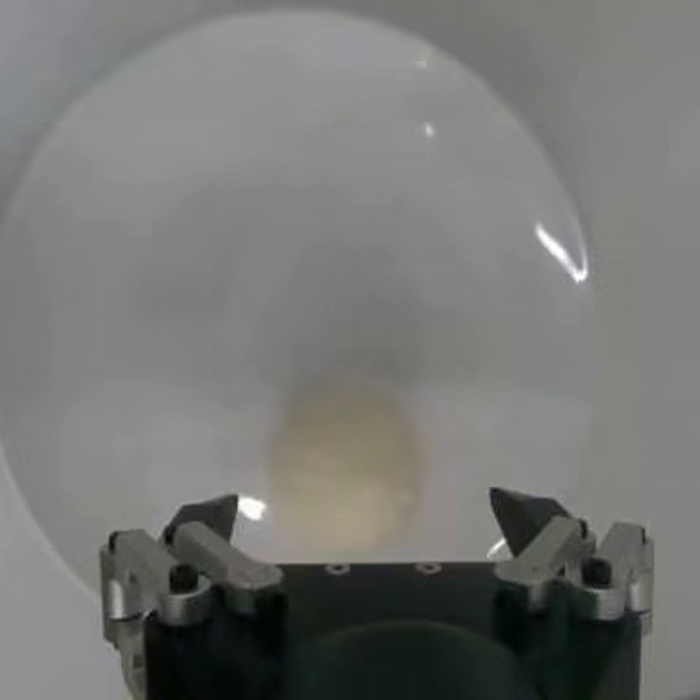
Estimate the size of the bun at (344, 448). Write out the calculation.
Real size ≈ 9.0 cm
Edge pixels: (344, 379), (344, 548)
Size in pixels = 548 - 379 = 169 px
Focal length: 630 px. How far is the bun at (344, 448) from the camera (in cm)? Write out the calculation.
Distance = focal length × real size / size in pixels = 630 × 9.0 / 169 = 33.6 cm
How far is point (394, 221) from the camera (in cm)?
33.1
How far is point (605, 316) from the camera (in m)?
0.390
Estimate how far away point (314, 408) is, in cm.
32.4
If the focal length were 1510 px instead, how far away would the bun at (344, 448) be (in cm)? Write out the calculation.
Distance = focal length × real size / size in pixels = 1510 × 9.0 / 169 = 80.4 cm
